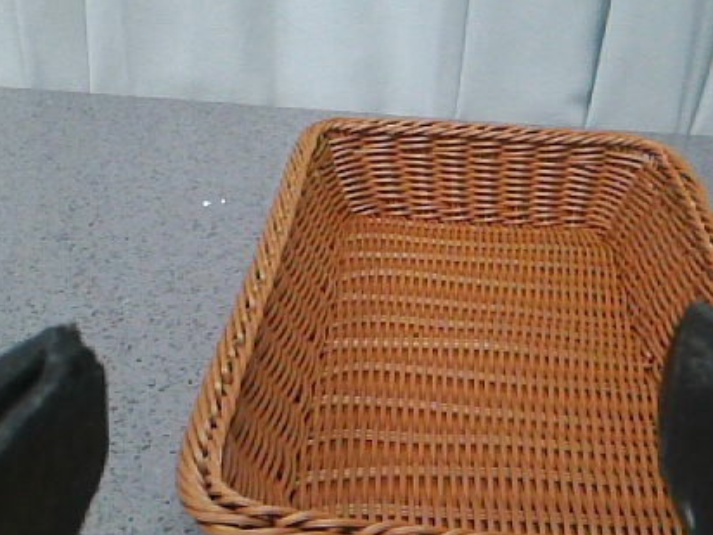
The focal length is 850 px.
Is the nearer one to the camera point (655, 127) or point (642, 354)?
point (642, 354)

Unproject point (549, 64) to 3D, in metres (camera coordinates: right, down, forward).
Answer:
(0.162, -0.170, 0.698)

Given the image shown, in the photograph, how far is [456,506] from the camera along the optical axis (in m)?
0.358

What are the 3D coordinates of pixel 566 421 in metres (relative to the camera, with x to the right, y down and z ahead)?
(0.099, 0.072, 0.402)

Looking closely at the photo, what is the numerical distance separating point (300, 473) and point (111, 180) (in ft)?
1.048

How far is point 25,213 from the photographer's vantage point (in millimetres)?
563

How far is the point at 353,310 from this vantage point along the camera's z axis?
0.470 meters

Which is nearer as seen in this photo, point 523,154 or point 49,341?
point 49,341

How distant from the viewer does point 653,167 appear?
0.522m

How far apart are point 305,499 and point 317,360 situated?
8.6 centimetres

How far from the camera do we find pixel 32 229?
0.547 meters

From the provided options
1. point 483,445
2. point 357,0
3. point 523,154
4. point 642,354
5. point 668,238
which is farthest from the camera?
point 357,0

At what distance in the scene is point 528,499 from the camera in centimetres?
36.1

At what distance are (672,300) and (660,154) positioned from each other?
12.4 cm

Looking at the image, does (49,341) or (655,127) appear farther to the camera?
(655,127)

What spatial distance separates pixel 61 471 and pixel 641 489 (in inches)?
12.91

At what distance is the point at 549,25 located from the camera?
0.678 m

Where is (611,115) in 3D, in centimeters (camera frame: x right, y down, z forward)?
(22.1, -13.2, 71.9)

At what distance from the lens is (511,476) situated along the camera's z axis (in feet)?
1.218

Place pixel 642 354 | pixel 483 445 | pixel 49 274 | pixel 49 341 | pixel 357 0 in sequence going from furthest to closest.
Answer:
1. pixel 357 0
2. pixel 49 274
3. pixel 642 354
4. pixel 483 445
5. pixel 49 341

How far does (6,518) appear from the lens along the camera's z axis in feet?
0.268

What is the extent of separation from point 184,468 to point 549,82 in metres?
0.518

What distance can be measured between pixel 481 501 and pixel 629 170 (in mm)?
266
